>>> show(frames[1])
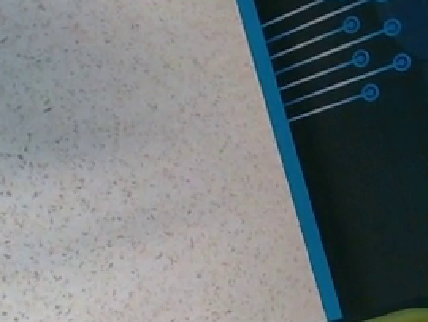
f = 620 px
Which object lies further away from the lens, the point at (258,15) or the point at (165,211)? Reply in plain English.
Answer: It would be the point at (258,15).
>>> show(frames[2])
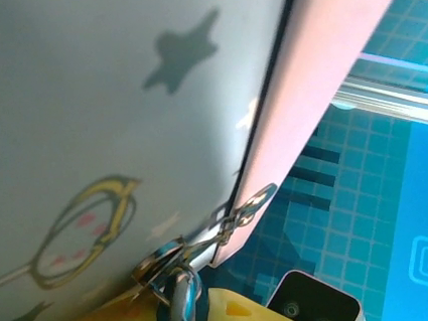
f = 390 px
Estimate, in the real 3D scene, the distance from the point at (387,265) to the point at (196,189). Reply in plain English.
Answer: roughly 661 mm
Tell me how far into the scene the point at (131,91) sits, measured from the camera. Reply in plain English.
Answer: Roughly 37 mm.
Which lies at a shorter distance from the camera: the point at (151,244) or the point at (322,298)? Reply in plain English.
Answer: The point at (151,244) is in front.
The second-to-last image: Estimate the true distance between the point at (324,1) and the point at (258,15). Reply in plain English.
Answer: Estimated: 77 mm.
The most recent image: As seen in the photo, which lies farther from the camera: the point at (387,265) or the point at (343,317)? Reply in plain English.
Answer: The point at (387,265) is further.
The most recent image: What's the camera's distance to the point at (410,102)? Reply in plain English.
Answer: About 703 mm.
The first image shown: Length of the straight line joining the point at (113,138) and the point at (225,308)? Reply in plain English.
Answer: Estimated: 161 mm.
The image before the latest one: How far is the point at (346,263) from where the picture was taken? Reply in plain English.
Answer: 687 mm or so.
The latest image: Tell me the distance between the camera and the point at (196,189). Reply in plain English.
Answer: It's about 66 mm away.
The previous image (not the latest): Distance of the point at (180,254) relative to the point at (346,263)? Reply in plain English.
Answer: Roughly 300 mm.
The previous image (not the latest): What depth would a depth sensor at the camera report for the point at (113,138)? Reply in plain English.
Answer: Roughly 423 mm from the viewpoint.
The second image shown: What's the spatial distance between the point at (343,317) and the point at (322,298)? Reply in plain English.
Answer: Around 13 mm.
